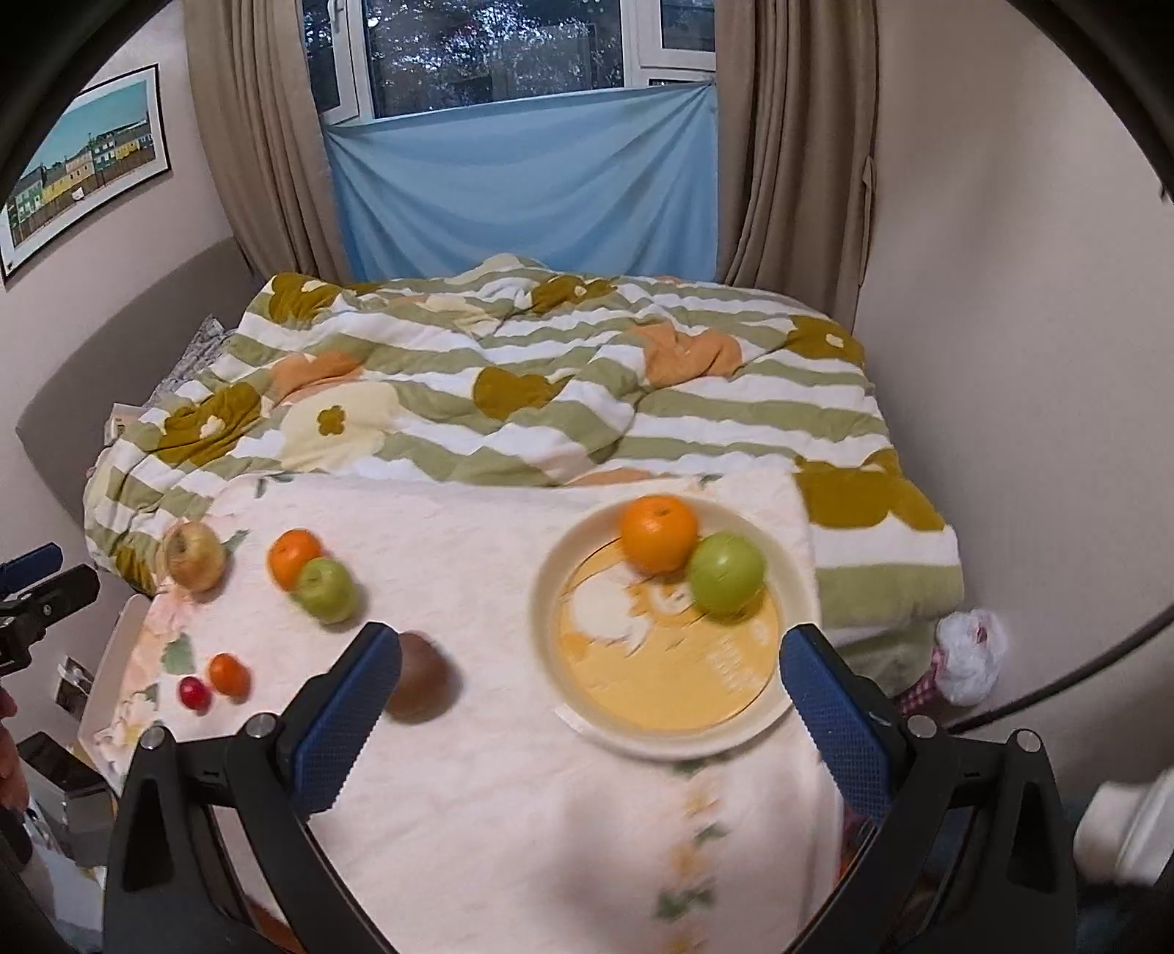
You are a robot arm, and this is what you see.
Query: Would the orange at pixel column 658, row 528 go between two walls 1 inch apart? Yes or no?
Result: No.
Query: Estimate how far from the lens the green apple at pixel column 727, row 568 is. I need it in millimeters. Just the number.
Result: 282
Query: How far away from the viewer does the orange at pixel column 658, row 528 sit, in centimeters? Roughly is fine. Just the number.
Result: 31
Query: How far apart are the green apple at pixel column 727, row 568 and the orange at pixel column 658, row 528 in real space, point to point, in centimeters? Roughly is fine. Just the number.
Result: 6
